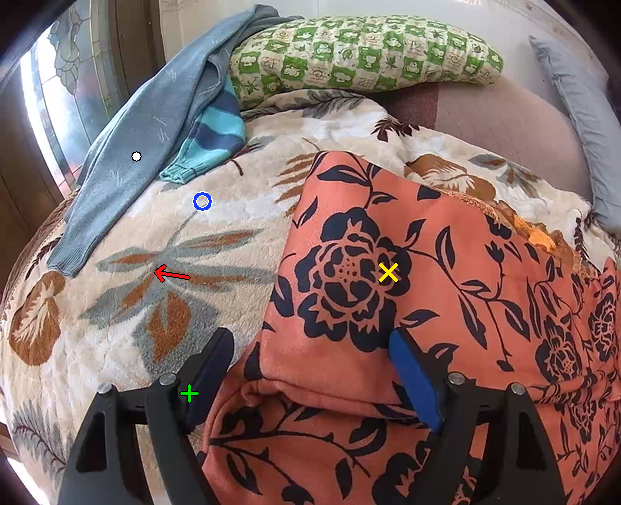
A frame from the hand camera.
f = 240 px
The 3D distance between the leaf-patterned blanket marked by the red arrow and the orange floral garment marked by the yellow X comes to 164 mm.
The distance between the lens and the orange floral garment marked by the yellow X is 128 mm.
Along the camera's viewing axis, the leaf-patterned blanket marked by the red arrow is 155 mm out.
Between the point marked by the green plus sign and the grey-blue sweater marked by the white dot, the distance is 345 mm.
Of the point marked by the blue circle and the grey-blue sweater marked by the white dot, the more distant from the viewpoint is the grey-blue sweater marked by the white dot.
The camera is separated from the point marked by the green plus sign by 64 mm.
